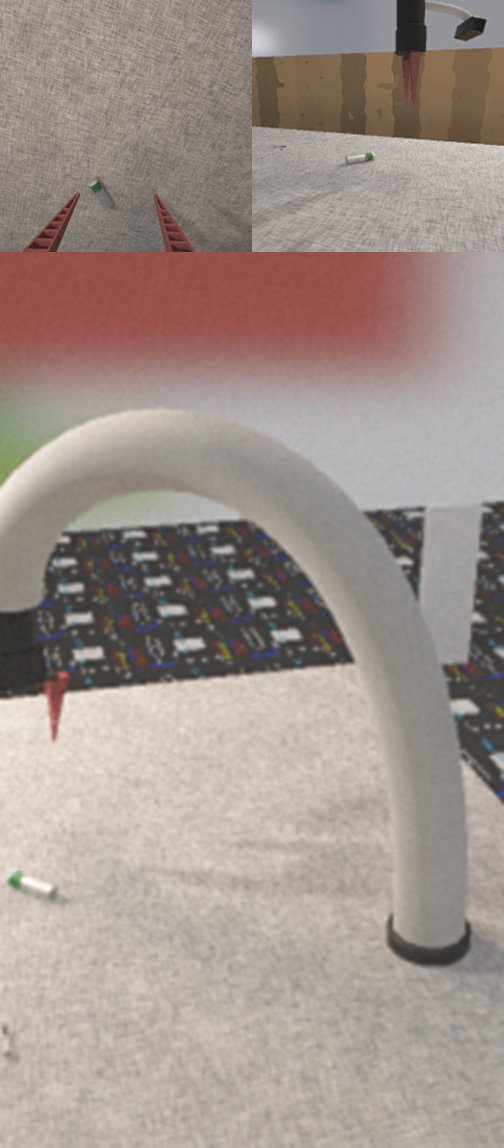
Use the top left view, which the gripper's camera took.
find the forward offset of the battery from the fingertips along the gripper's pointing direction
A rough figure will do.
around 110 mm
The battery on the left side of the tool?
yes
